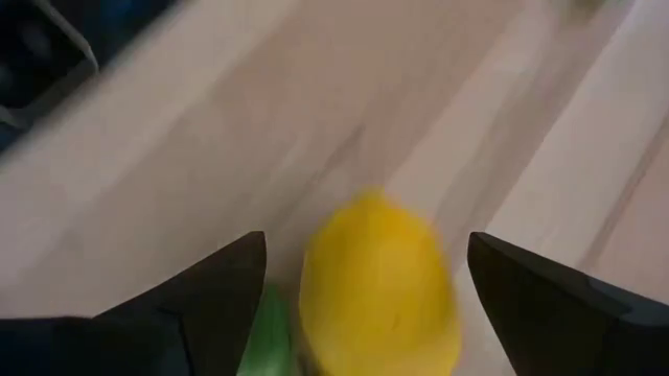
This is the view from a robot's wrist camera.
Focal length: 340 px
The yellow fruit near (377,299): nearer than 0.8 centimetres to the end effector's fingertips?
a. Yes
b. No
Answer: b
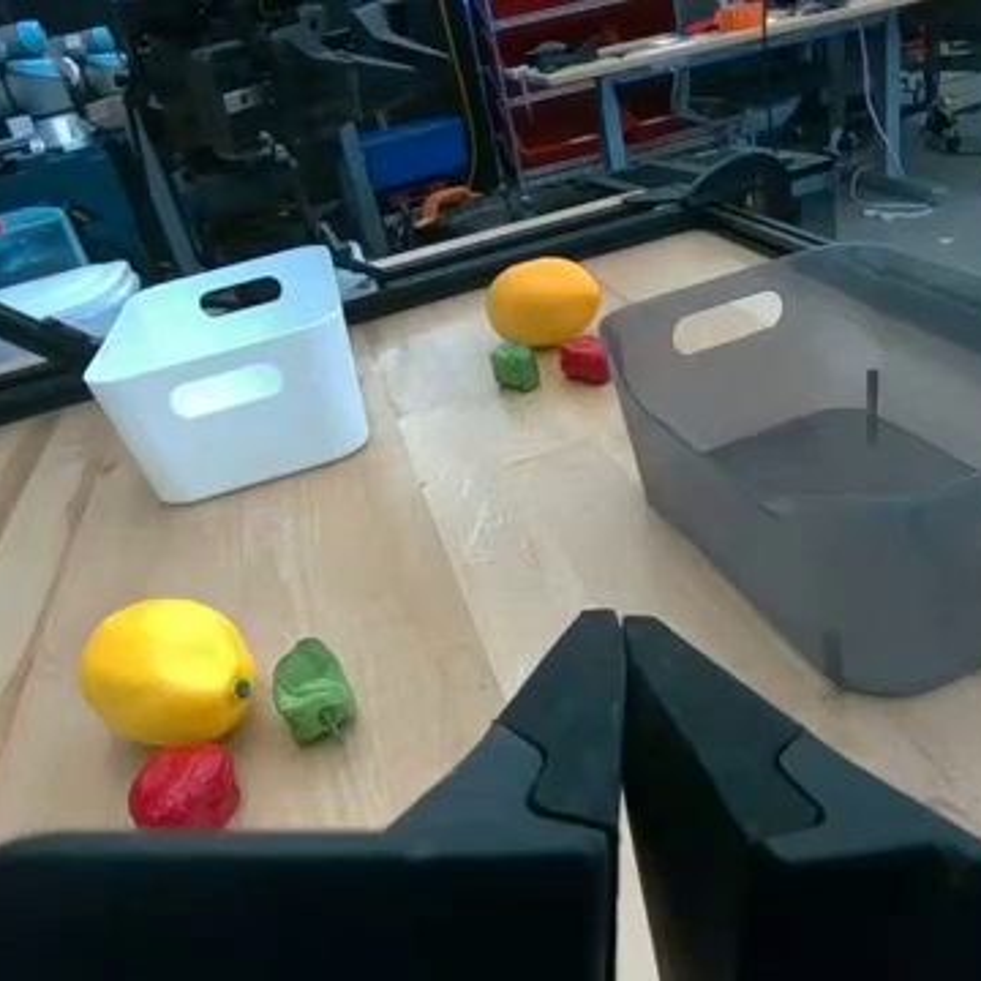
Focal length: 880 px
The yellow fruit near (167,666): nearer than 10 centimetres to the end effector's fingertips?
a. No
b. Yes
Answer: a
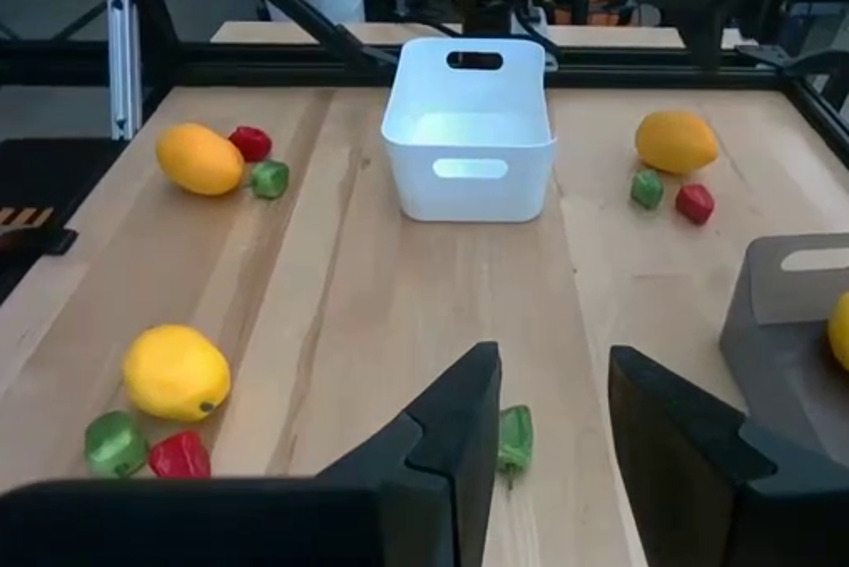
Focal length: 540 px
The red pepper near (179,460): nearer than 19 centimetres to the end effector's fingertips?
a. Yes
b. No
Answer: b
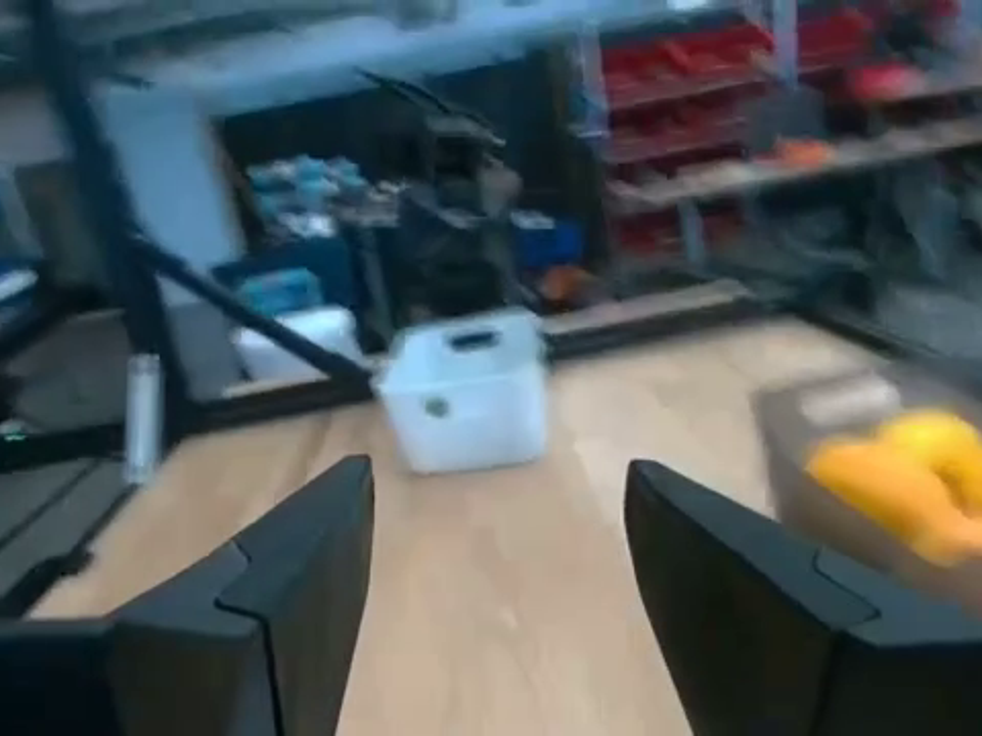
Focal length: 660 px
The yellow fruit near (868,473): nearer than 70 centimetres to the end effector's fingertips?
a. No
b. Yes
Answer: b
